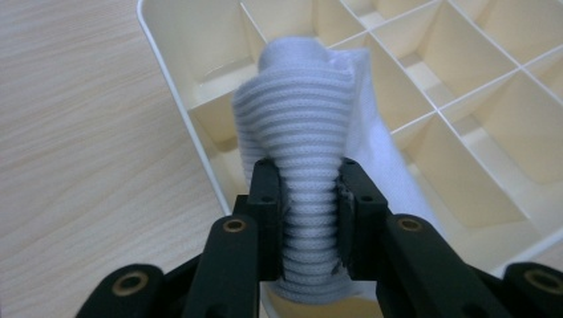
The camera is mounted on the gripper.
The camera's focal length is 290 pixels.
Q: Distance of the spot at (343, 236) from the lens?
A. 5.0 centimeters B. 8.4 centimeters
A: B
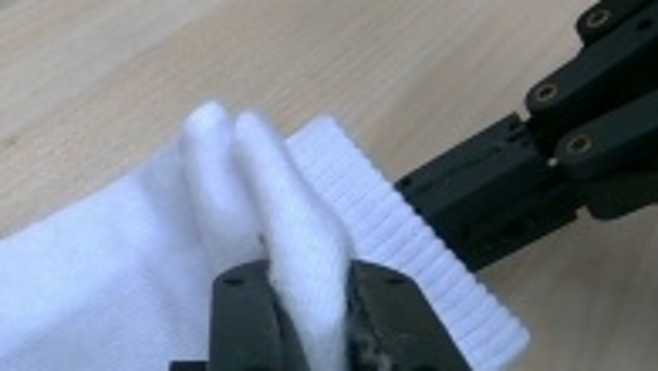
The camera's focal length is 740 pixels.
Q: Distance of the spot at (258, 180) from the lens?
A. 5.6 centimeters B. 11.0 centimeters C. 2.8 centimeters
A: B
